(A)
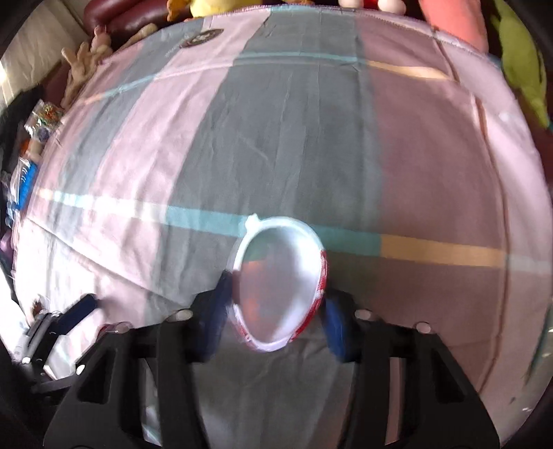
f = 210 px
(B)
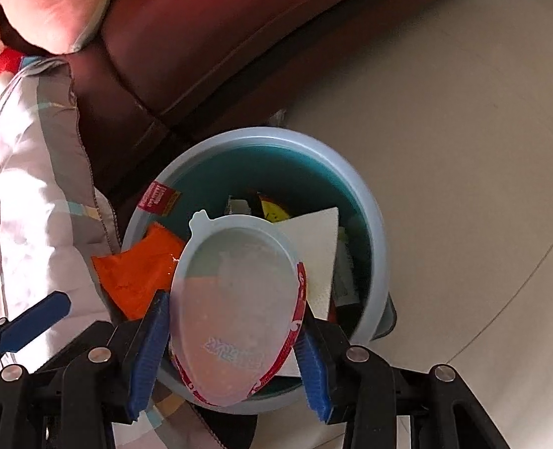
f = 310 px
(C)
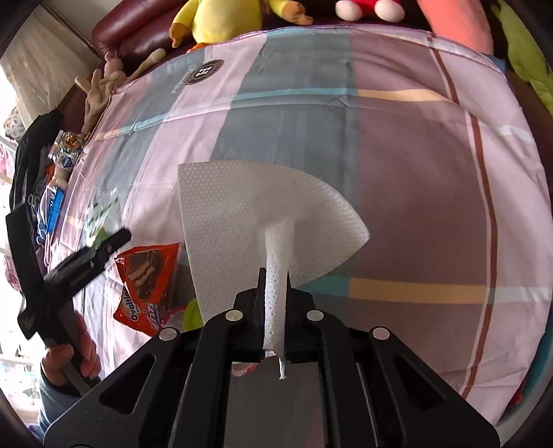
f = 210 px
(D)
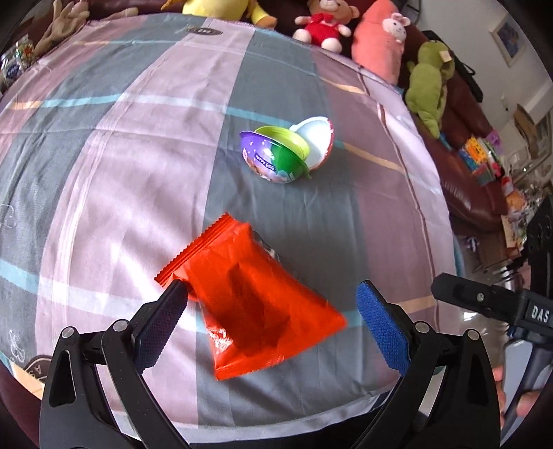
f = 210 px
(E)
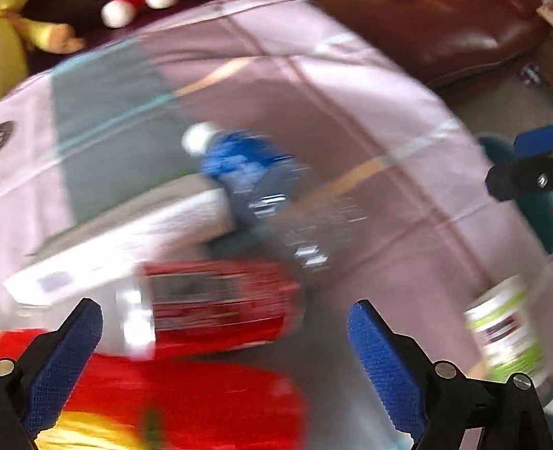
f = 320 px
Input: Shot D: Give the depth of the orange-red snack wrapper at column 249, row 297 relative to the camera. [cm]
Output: 10.8 centimetres.
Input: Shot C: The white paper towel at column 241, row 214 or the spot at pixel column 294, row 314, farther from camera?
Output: The white paper towel at column 241, row 214.
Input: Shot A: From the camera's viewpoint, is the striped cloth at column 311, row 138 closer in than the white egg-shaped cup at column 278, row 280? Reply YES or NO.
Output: NO.
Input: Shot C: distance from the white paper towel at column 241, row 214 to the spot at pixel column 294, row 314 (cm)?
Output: 6.5 centimetres.
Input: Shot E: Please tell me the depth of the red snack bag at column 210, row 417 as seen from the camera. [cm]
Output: 14.3 centimetres.
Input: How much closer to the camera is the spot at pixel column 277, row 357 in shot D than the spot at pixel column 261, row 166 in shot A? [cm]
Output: 5.2 centimetres.
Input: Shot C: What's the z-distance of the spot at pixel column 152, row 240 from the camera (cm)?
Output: 21.5 centimetres.
